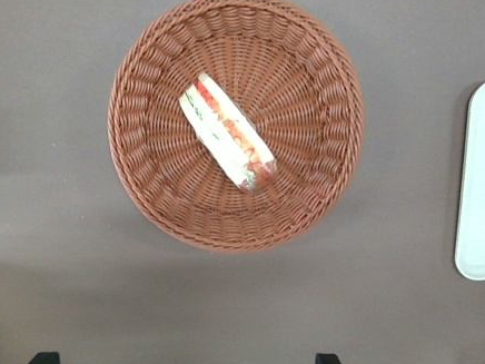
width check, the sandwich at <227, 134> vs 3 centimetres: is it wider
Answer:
yep
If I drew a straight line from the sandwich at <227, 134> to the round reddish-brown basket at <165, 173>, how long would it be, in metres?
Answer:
Around 0.126 metres.
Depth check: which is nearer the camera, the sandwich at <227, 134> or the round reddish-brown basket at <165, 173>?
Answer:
The sandwich, I think.
